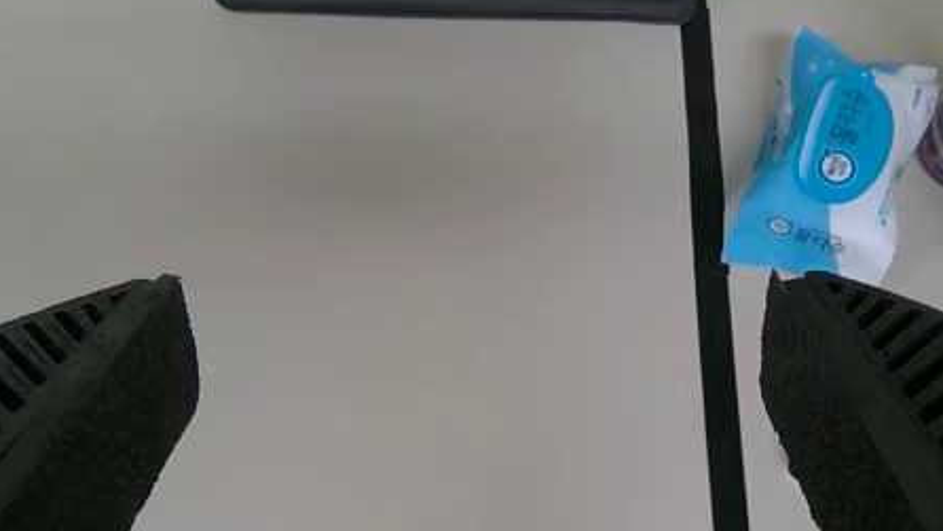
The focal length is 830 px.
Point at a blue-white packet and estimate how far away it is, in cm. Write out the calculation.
Position in the image: (848, 119)
Opposite edges: (763, 144), (892, 184)
Size in the image = √((892 − 763)² + (184 − 144)²) = 135 px
True size ≈ 7.1 cm
Depth = focal length × true size ÷ size in the image = 830 × 7.1 ÷ 135 = 43.7 cm
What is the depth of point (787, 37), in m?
0.522
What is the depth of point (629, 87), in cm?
50.2
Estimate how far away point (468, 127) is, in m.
0.488
